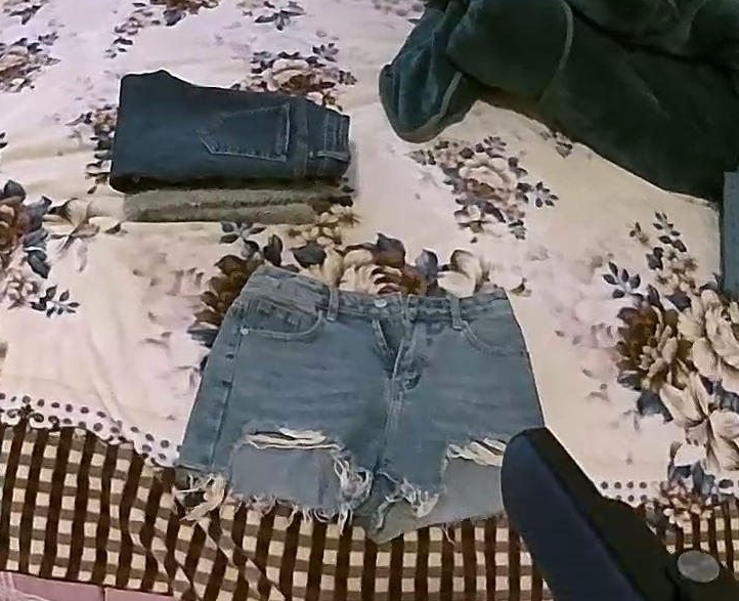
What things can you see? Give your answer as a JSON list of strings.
["light blue denim shorts", "folded dark blue jeans", "folded greyish-green fabric", "dark green fleecy fabric", "floral bed cover with a checked border", "dark gripper finger"]
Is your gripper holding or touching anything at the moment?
My gripper isn't holding anything, though its dark finger is right by the leg of the denim shorts and may be touching it.
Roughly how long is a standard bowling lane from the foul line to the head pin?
It's about 18.3 metres, or 60 feet, from the foul line to the head pin.
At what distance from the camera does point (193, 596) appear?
60.6 cm
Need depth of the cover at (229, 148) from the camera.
83.5 cm
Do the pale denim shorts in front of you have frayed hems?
Yes, they're frayed.
